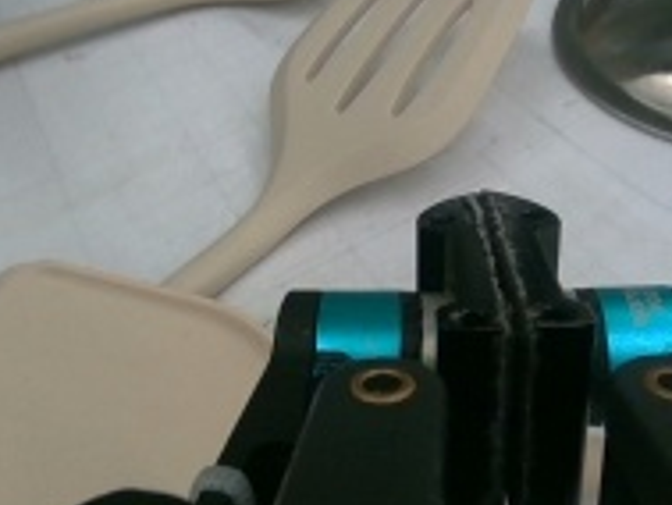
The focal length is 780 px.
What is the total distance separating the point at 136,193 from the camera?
27.4 cm

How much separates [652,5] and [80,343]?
0.232m

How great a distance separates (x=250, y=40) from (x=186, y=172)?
0.081 metres

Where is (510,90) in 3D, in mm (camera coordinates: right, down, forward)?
(62, -58, 271)

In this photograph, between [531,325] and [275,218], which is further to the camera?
[275,218]

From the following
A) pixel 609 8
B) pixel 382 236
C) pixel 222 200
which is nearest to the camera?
pixel 382 236

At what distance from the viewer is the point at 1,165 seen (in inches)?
11.88

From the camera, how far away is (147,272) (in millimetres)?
247

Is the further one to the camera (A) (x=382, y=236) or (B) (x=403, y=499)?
(A) (x=382, y=236)

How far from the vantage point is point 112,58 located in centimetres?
33.9

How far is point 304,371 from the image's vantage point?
0.076 metres

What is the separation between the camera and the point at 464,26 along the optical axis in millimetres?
241

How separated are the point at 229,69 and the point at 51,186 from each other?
0.083 m

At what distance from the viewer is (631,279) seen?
0.675 ft

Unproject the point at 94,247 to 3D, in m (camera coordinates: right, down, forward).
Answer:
(-0.078, -0.002, 0.260)

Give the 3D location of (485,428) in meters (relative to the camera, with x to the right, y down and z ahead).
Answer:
(0.015, 0.017, 0.074)

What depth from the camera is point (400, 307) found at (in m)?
0.081

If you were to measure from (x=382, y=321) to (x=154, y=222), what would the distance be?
0.639ft

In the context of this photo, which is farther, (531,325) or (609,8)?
(609,8)

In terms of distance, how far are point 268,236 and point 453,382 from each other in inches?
6.59

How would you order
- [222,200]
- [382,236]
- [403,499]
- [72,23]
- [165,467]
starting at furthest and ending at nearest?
[72,23]
[222,200]
[382,236]
[165,467]
[403,499]

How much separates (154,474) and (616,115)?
17.8cm

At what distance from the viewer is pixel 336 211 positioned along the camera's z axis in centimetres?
24.7
